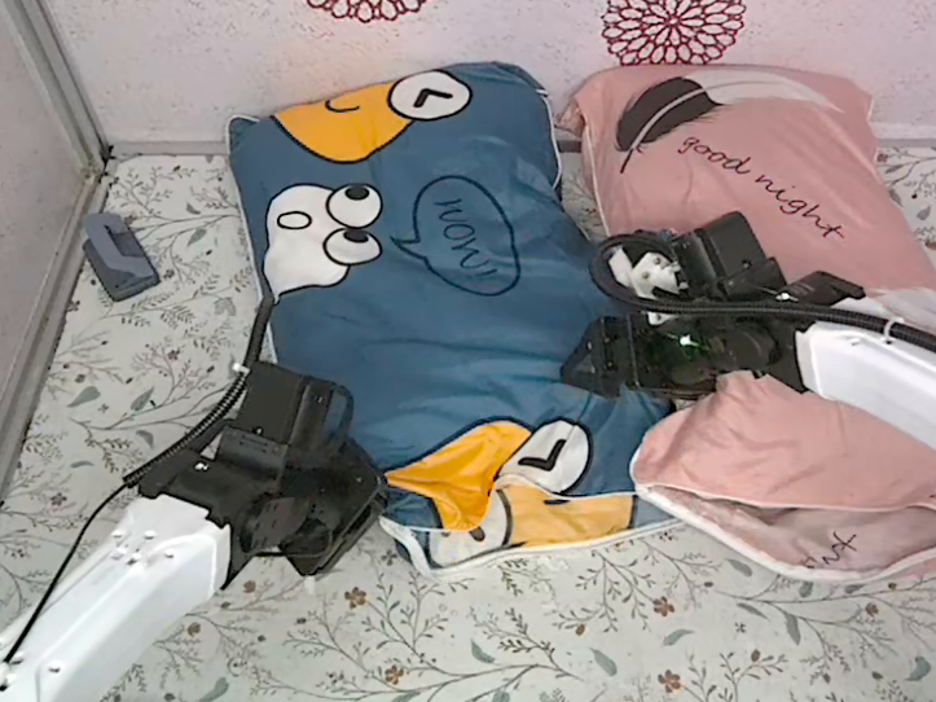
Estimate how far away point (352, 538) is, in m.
0.781
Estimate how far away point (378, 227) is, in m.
1.070
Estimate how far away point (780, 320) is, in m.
0.663
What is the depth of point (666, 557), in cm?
90.1
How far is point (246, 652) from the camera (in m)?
0.845
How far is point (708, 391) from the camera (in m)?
0.845
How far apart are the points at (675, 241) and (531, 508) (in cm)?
32.3
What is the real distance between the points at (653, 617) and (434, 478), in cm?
23.3
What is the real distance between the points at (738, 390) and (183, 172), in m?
0.751
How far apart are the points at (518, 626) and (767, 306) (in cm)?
39.1
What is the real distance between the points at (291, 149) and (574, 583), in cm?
57.1
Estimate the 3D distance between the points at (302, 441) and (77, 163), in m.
0.746
